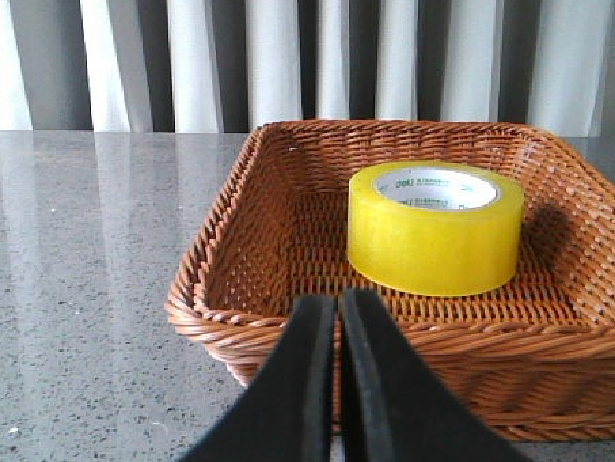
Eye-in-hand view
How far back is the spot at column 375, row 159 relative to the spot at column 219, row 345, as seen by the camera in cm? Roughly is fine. 30 cm
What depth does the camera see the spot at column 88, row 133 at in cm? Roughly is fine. 77 cm
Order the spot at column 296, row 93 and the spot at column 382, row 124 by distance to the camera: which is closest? the spot at column 382, row 124
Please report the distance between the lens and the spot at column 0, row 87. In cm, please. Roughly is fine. 77 cm
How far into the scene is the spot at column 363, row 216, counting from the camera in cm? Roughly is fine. 41 cm
